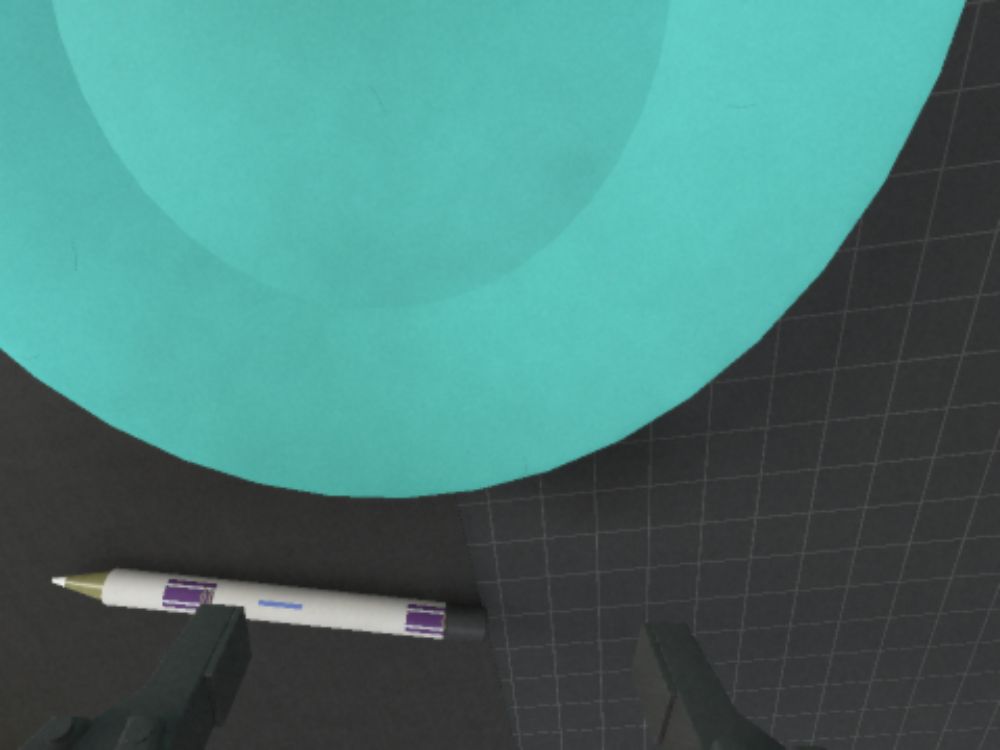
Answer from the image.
To get the tool pointing straight at the plate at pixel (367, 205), which way do I go and by how much?

left: 0.019 metres, up: 0.099 metres

Do we move right or left to line up with the marker?

left

What's the sideways correction so the jaws line up with the spot at pixel (990, 11)?

right: 0.118 metres

In the gripper frame, what is the left/right and up/down move toward the spot at pixel (713, 46)?

right: 0.056 metres, up: 0.131 metres

How much more must the gripper move forward for its fingers to be level with the marker?

0.036 metres

How far is the spot at pixel (990, 11) displaced vertically from the end effector's aim, in the end effector frame?

up: 0.139 metres

